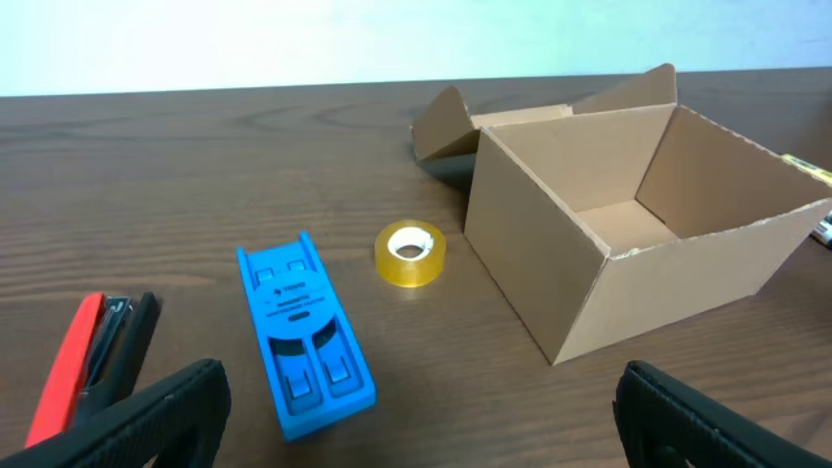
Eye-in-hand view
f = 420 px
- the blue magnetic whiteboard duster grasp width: 52mm
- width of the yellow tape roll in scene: 52mm
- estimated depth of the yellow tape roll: 308mm
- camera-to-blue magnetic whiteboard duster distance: 230mm
